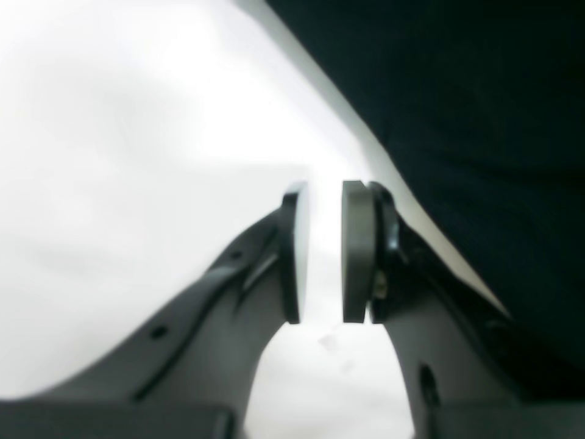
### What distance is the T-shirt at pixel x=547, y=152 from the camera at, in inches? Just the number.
5.2

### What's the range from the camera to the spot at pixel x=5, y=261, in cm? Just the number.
23.6

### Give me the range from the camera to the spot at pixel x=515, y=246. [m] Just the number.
0.141

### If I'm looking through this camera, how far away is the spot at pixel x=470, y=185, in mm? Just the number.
143

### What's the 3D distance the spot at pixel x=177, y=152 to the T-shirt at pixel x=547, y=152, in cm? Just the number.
17.5

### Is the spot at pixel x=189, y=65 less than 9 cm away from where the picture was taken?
No.

